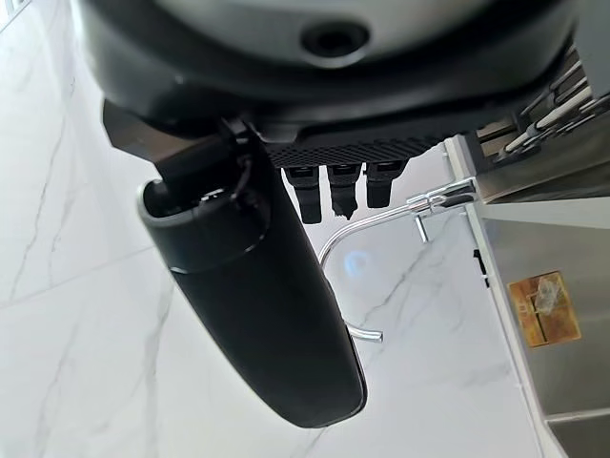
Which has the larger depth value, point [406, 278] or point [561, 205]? point [406, 278]
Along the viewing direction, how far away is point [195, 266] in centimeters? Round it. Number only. 6
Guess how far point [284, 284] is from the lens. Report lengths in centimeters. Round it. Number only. 7
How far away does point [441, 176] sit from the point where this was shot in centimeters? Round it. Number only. 53
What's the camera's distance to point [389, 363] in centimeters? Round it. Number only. 59
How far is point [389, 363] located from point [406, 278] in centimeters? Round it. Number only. 18
